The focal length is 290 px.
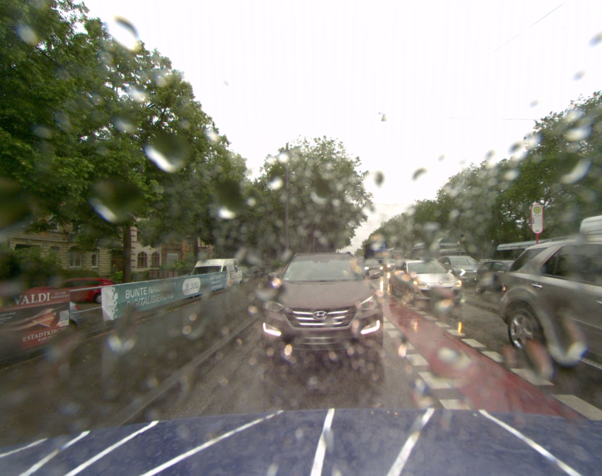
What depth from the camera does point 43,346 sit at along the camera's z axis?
198 inches

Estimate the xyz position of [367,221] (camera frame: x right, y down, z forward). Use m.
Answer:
(11.41, -2.65, 48.68)

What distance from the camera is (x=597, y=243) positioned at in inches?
235

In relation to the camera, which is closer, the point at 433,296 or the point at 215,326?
the point at 215,326

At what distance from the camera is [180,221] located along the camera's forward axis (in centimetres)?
2090

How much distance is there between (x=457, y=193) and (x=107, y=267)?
66230 millimetres

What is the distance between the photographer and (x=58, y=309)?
5341 millimetres

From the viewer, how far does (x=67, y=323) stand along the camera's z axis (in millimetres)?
5460

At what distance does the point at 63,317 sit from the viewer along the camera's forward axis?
17.8ft

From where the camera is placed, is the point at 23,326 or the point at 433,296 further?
the point at 433,296

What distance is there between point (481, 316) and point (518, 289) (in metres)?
3.90

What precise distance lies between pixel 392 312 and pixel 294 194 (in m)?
37.7

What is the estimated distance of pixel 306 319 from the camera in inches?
149

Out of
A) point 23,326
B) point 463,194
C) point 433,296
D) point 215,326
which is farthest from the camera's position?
point 463,194

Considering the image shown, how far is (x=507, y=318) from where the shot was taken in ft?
14.1

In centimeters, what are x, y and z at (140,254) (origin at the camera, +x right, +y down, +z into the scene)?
(-2209, 250, 4402)

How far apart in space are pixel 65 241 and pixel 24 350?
3357 cm

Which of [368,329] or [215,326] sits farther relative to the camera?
[215,326]

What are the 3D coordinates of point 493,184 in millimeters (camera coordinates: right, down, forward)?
(31299, -8684, 45242)

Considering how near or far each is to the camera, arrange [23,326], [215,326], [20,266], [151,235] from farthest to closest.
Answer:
1. [151,235]
2. [20,266]
3. [215,326]
4. [23,326]

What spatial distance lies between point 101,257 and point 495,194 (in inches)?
2433

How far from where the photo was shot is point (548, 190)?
1594 inches

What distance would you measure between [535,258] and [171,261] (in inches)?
1992
